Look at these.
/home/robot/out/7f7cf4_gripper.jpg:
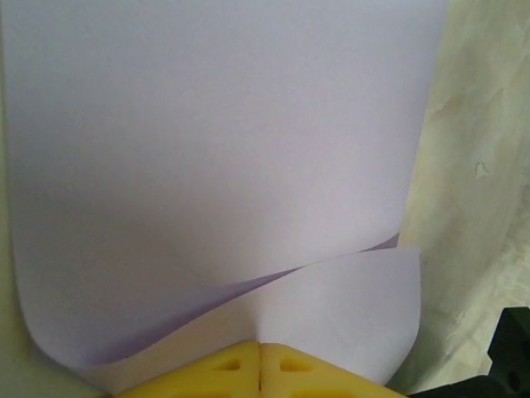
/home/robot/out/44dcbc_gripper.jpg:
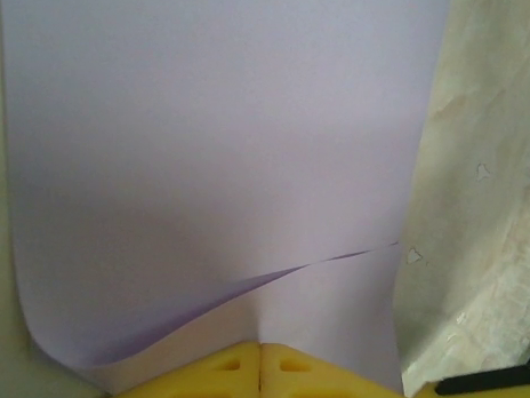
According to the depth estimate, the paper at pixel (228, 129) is 7 centimeters from the camera.
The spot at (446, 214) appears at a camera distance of 16 centimeters.
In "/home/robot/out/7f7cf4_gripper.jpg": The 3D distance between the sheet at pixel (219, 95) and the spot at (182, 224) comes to 2 centimeters.
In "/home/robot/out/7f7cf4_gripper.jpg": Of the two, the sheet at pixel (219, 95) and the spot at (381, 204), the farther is the spot at (381, 204).
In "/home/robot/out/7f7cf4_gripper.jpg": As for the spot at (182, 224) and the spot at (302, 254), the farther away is the spot at (302, 254).
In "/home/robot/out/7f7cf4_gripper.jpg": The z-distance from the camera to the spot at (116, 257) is 6 centimeters.
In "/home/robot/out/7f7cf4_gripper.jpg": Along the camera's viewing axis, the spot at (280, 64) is 8 centimeters out.
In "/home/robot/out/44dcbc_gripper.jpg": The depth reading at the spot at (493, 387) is 12 centimeters.
